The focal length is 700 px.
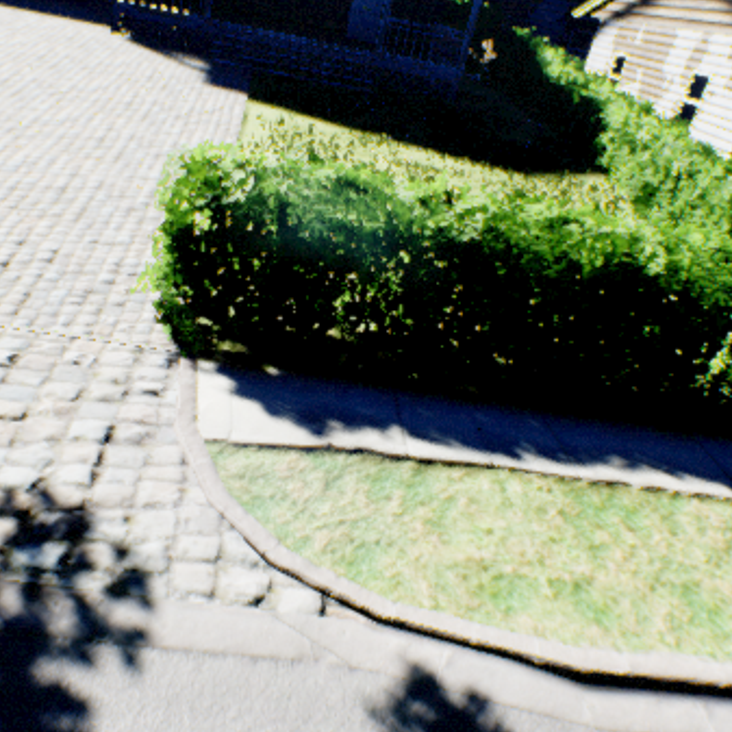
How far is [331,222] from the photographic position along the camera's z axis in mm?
6641

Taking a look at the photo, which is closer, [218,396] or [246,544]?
[246,544]

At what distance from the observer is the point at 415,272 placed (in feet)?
23.4

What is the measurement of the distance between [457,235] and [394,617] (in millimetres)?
3908

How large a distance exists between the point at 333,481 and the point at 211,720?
2278 millimetres

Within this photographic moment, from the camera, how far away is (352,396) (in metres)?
7.14

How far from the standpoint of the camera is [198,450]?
5788 mm

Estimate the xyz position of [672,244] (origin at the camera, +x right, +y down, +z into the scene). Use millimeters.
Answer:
(3213, -1312, 7611)

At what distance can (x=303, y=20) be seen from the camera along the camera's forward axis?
23.7 meters

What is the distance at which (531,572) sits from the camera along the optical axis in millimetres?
5496

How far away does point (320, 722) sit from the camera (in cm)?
408

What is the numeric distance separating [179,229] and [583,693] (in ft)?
16.7

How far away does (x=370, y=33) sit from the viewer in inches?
955

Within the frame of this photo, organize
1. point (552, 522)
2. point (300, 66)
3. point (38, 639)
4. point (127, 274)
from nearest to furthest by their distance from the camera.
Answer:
point (38, 639), point (552, 522), point (127, 274), point (300, 66)

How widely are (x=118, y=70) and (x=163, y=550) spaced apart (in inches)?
574

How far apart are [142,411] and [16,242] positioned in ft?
12.4

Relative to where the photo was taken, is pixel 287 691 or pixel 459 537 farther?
pixel 459 537

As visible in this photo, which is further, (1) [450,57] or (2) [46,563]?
(1) [450,57]

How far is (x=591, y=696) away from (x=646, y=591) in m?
1.16

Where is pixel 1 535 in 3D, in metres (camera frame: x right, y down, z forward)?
(-2.49, 1.14, 4.59)

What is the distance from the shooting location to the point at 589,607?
533 cm

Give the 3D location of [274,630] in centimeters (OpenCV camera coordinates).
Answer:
(-61, 170, 453)

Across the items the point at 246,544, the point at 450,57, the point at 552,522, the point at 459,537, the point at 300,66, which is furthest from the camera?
the point at 450,57
